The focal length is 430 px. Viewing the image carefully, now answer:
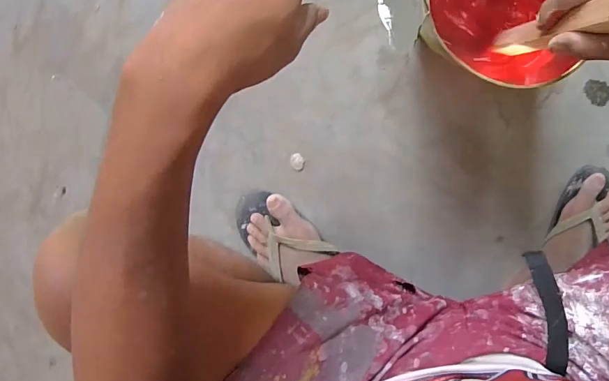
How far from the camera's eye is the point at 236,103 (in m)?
0.568

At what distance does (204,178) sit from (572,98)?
0.522 meters

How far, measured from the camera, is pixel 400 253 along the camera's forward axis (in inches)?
23.95

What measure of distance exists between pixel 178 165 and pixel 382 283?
0.324 meters

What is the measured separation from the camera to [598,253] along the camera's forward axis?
39.9 centimetres

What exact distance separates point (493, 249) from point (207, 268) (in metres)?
0.425

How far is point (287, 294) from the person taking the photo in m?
0.381

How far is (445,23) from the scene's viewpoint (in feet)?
1.332

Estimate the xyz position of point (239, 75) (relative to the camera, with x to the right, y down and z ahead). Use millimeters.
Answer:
(-35, -58, 216)

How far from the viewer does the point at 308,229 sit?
0.594 metres

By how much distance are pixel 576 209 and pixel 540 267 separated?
0.166 m

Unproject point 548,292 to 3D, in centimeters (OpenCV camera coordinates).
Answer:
(24.4, 11.5, 38.4)

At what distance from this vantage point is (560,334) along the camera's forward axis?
1.166ft

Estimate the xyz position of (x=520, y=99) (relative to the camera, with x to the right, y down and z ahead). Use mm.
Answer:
(279, -115, 496)

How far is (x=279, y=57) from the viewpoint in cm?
24.2

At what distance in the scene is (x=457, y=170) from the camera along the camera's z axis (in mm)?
547
